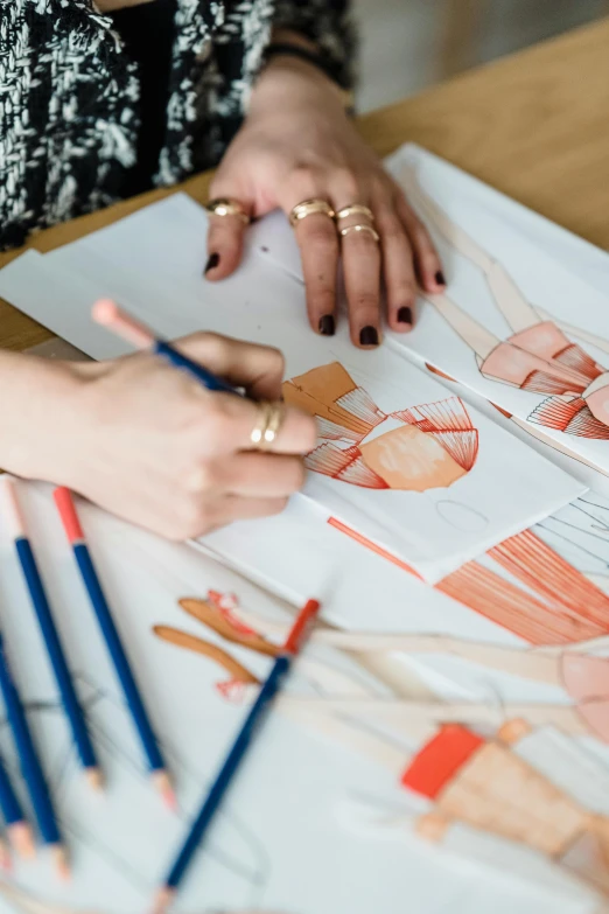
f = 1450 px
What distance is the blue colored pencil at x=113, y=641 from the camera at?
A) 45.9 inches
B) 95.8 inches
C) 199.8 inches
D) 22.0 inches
D) 22.0 inches

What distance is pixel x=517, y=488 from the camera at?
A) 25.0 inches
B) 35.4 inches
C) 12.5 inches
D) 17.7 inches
A) 25.0 inches

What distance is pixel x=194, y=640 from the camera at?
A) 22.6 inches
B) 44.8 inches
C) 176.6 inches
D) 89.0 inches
A) 22.6 inches

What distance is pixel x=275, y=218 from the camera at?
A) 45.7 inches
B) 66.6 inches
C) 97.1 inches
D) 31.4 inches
D) 31.4 inches

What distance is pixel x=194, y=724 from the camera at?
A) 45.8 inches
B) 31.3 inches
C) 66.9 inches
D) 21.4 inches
D) 21.4 inches

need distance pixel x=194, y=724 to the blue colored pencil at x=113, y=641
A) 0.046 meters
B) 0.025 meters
A) 0.046 meters

